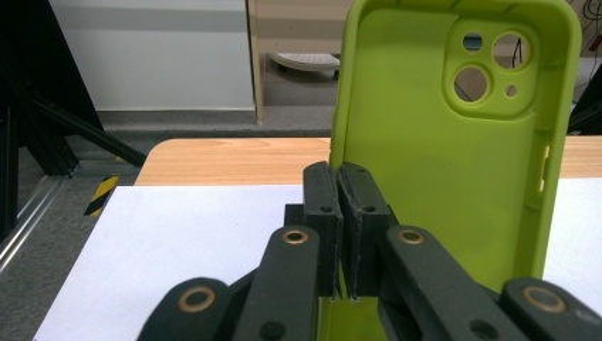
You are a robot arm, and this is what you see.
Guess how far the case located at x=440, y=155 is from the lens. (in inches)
6.1 in
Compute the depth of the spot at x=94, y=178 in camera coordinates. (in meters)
1.200 m
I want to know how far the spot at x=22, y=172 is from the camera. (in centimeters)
119.5 cm
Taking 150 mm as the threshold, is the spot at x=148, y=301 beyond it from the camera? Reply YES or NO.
YES
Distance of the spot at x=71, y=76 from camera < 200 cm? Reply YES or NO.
YES
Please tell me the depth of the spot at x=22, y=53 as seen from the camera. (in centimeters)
93.6 cm
